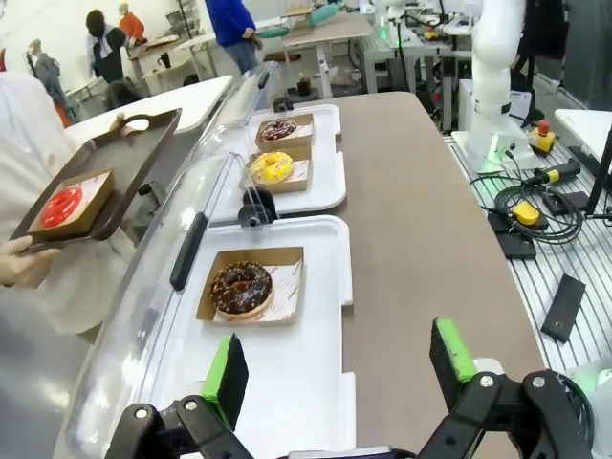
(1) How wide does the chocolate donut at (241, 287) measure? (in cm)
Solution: About 8.9cm.
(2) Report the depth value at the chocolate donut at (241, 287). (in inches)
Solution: About 19.2in.
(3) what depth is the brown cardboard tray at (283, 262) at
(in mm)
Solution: About 533mm.
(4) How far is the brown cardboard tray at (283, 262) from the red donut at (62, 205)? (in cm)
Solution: About 37.8cm.
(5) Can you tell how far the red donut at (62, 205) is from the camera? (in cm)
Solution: About 46.7cm.
